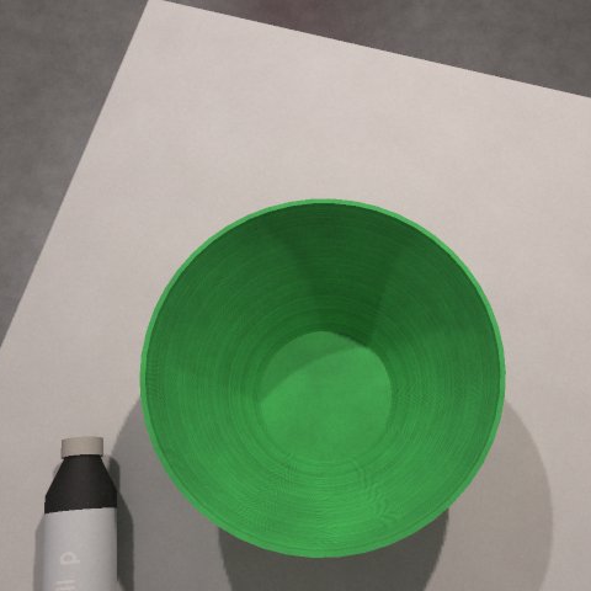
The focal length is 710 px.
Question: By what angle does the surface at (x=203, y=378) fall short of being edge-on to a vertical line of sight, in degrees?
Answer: 32 deg.

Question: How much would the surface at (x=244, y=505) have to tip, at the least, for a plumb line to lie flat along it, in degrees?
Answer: 28 deg.

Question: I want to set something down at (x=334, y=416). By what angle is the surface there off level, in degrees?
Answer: 0 deg.

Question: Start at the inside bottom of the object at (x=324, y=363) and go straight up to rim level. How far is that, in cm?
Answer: 11cm.

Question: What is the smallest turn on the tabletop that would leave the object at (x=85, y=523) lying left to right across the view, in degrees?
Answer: 86 deg.

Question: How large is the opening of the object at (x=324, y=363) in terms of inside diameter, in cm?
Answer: 24cm.

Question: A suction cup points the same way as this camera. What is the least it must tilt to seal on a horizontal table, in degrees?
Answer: 19 deg.

